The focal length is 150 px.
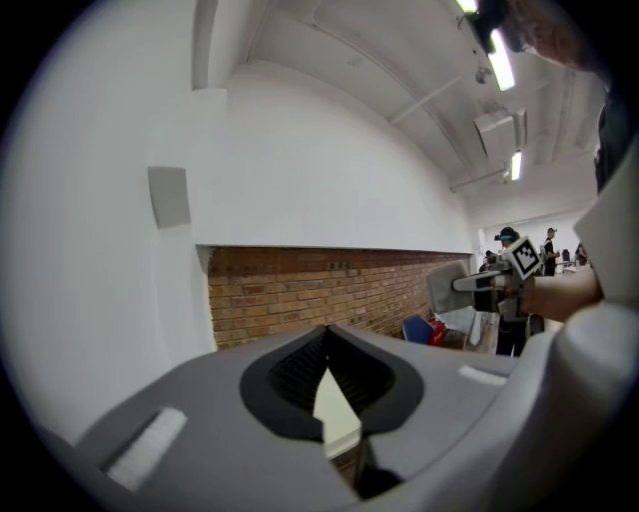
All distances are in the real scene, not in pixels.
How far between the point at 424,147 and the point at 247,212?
283.6 cm

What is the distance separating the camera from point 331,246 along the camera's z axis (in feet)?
2.752

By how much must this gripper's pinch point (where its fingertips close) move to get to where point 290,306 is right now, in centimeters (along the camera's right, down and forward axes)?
(-18.7, 23.0, 73.5)

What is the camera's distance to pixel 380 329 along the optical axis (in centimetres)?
118.6

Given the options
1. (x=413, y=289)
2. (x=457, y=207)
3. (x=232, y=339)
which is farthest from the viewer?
(x=457, y=207)

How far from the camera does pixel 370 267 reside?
118.1cm

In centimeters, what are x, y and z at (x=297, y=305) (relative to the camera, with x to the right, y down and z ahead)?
(-14.1, 28.3, 86.5)

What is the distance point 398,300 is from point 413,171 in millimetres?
1518

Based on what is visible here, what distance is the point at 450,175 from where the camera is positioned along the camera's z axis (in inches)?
94.78

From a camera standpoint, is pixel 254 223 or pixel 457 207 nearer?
pixel 254 223

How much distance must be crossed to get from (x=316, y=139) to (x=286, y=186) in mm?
458

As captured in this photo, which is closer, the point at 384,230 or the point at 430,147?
the point at 384,230

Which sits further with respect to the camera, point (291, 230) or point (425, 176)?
point (425, 176)

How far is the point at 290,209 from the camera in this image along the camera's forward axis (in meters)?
0.734

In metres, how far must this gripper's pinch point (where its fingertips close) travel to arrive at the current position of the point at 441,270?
0.314

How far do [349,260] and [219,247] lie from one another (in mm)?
836

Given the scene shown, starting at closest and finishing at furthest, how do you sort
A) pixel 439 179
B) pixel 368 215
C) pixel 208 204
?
1. pixel 208 204
2. pixel 368 215
3. pixel 439 179

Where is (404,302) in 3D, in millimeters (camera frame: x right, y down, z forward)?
(852, 452, 1382)

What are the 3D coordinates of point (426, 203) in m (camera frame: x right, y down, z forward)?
(1.300, -0.670, 1.569)

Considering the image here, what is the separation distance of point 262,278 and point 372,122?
1.831 meters

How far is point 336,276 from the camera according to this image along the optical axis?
1.017 m

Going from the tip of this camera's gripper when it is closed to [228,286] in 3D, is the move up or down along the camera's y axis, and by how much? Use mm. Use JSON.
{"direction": "down", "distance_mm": 94}

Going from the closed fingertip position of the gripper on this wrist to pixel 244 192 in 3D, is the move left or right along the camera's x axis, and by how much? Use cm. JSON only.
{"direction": "left", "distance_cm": 36.5}

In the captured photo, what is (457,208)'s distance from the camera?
2.536m

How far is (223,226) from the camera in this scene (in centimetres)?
57.7

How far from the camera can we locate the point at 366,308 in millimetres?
1123

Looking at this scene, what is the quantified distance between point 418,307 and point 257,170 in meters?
1.973
